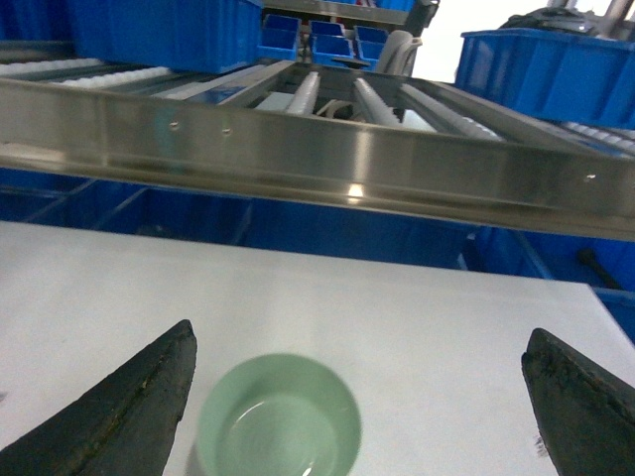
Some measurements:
<question>From where the fingers are now, what move reaches the bowl? Give all three directions. I need it in centimetres. Digits only. Use signs: + is right and down and forward.</question>
<answer>(-5.3, +22.6, +14.2)</answer>
